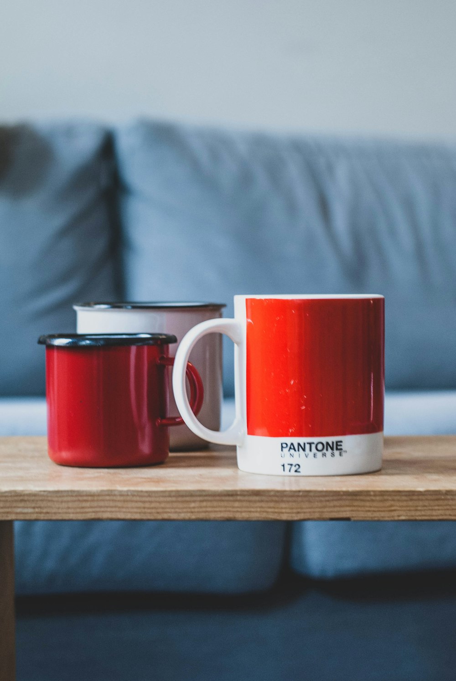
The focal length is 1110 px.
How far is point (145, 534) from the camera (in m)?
0.955
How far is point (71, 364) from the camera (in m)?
0.626
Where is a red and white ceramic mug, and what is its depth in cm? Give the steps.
Pixel: (300, 383)
Opposite edges: (214, 319), (381, 454)
Apparent span = √((381 - 214)² + (454 - 319)²) = 215 px
True span ≈ 11.7 cm
Distance = focal length · true span / apparent span = 1110 · 11.7 / 215 = 60.4 cm
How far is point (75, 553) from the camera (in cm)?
94.2
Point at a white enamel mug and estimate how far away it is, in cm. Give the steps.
Pixel: (176, 327)
Opposite edges: (123, 303), (220, 410)
Apparent span = √((220 - 123)² + (410 - 303)²) = 144 px
True span ≈ 9.1 cm
Distance = focal length · true span / apparent span = 1110 · 9.1 / 144 = 70.1 cm
